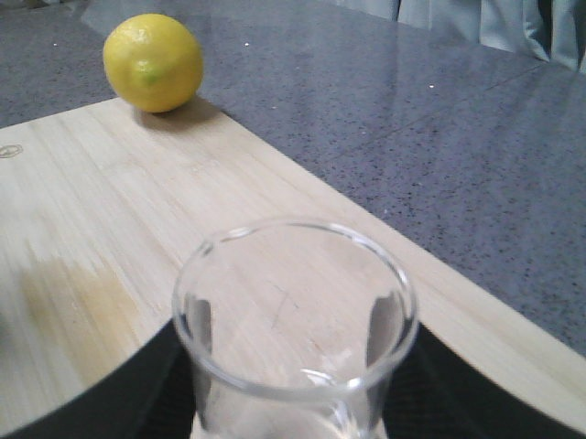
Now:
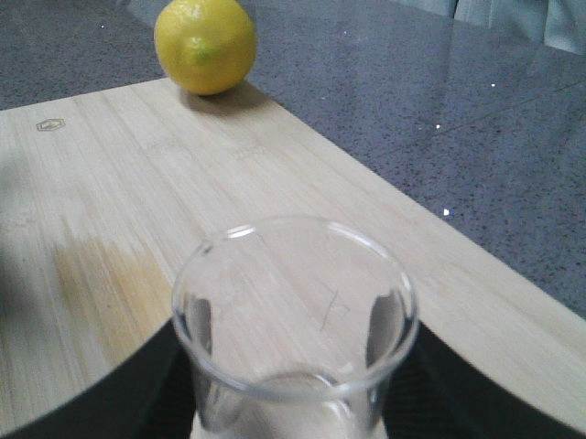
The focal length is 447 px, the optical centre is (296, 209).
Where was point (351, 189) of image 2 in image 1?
[297, 196]
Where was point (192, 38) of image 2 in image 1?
[139, 62]
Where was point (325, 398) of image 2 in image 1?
moved
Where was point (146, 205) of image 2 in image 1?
[106, 224]
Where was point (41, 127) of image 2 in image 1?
[0, 154]
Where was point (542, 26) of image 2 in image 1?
[477, 26]
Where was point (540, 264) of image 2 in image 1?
[468, 253]
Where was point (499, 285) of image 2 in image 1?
[425, 275]
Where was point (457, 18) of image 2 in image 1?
[400, 21]
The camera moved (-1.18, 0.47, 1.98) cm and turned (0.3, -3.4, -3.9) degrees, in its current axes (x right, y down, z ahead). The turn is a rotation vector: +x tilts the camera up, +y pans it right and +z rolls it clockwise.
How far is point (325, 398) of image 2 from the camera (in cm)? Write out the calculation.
Same point in image 1: it moved, so can't triangulate
Depth ≈ 7.3 cm
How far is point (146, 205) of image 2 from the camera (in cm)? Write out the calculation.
Same point in image 1: (106, 224)
Lens distortion: small
With the camera's turn undone = (106, 224) rotated by (-0.3, 3.4, 3.9) degrees = (136, 214)
Parallax in x = 136 - 146 = -10 px
Pixels from centre = 136 - 296 = -160 px
Depth = (focal length × move right - pixels from centre × move ahead) / parallax = (447 × (-1.18) - (-160) × 1.98) / (-10) = (-527.46 - (-316.8)) / (-10) = -210.66 / (-10) = 21.1 cm
